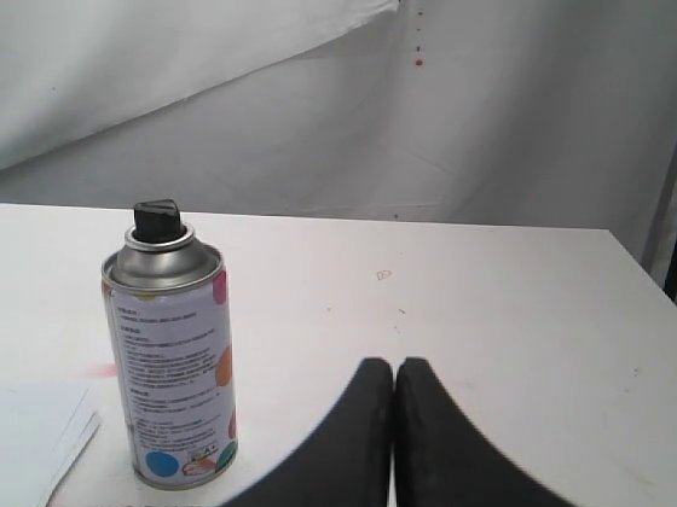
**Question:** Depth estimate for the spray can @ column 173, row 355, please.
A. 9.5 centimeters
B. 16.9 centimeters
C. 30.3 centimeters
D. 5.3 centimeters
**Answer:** C.

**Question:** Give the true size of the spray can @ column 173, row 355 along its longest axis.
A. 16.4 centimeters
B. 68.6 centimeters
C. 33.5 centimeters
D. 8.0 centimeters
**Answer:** A.

